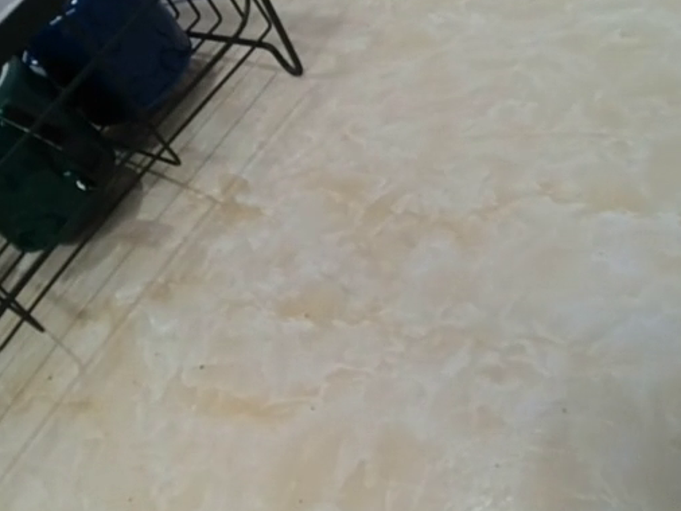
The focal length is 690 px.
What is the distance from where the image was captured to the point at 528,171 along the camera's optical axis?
31.1 centimetres

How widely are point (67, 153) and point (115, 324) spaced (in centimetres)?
9.8

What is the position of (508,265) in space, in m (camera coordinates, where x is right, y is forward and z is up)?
(0.071, 0.287, -0.004)

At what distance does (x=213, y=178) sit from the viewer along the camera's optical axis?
15.67 inches

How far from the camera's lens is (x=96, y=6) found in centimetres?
37.2

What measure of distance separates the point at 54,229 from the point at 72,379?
0.089m

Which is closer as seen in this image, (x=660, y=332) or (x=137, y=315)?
(x=660, y=332)

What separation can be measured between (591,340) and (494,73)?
0.165m

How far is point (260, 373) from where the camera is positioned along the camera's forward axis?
12.01 inches

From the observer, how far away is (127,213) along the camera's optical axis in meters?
0.413

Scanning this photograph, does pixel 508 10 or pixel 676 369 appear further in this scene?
pixel 508 10

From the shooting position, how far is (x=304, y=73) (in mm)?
422

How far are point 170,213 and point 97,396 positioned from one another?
0.116m

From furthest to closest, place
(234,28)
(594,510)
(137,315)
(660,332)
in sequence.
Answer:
1. (234,28)
2. (137,315)
3. (660,332)
4. (594,510)

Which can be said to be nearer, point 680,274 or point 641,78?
point 680,274

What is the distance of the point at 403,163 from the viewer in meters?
0.344

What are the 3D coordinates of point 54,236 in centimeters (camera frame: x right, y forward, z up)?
(-16.7, 38.1, 1.2)

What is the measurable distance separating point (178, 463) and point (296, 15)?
31.4 centimetres

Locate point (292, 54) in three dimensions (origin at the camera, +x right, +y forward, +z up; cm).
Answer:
(-2.9, 40.9, 12.3)

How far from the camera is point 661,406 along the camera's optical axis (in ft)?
0.751

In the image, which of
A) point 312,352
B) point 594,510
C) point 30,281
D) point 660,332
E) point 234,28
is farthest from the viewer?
point 234,28

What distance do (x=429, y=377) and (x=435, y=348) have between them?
0.042 feet

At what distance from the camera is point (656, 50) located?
1.055 ft
